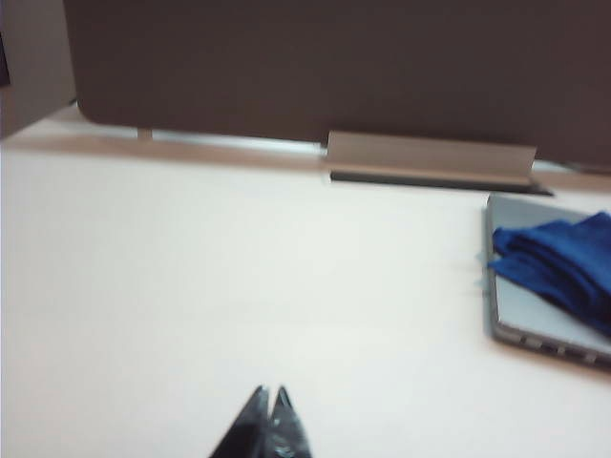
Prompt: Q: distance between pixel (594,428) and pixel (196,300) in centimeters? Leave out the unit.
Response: 31.3

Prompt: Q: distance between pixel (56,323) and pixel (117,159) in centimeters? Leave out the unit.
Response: 38.0

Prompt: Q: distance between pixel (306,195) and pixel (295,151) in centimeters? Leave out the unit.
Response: 20.3

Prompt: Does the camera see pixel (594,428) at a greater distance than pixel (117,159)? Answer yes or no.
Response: No.

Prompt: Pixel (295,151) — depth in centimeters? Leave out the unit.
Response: 78.9

